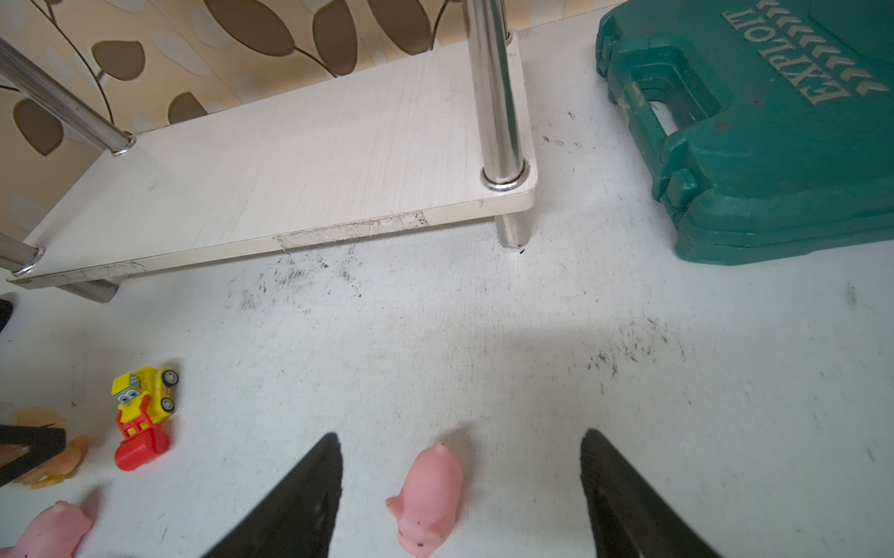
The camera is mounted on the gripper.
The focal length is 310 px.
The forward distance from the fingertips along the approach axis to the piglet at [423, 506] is 3.3 cm.
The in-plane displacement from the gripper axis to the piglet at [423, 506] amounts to 1.7 cm to the left and 8.7 cm down.
